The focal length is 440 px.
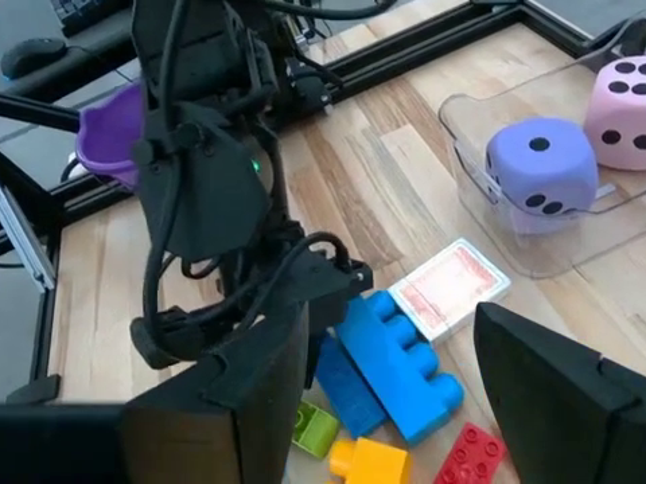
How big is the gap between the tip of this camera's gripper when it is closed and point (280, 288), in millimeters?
176

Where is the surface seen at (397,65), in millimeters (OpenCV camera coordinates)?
(107, -253, 618)

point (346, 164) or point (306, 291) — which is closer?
point (306, 291)

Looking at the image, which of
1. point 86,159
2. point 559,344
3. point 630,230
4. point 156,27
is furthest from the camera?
point 86,159

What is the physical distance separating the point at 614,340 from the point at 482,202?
6.25 inches

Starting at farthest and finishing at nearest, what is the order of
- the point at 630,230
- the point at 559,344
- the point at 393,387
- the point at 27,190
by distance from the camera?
the point at 27,190 > the point at 630,230 > the point at 393,387 > the point at 559,344

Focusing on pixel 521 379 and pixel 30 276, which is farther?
pixel 30 276

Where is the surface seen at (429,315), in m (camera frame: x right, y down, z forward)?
(0.094, 0.064, 0.376)

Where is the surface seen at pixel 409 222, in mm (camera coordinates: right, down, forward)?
(94, -21, 466)

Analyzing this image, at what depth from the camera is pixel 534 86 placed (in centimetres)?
44.2

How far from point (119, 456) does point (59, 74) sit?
0.962 m

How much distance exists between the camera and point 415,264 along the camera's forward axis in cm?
43.3

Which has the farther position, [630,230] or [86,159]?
[86,159]

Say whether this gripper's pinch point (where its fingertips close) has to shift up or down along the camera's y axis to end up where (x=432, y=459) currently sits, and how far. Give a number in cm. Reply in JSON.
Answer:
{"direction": "down", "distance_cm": 14.8}

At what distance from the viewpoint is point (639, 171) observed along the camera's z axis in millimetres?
411

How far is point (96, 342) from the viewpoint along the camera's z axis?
50.0 cm

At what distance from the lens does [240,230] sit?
8.95 inches

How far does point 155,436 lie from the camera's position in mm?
41

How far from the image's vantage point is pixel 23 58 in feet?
2.674

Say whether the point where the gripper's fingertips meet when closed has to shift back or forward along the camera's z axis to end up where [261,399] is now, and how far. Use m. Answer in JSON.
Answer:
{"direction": "back", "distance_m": 0.038}

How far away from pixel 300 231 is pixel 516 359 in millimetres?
236

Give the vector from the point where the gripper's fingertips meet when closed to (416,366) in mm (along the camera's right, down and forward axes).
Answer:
(57, 81, 237)

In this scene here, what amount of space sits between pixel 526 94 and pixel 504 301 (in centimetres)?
22.4

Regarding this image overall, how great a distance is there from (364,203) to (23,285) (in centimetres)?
48.7

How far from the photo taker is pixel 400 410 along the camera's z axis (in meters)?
0.327

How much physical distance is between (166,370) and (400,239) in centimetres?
27.2

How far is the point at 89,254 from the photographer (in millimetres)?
592
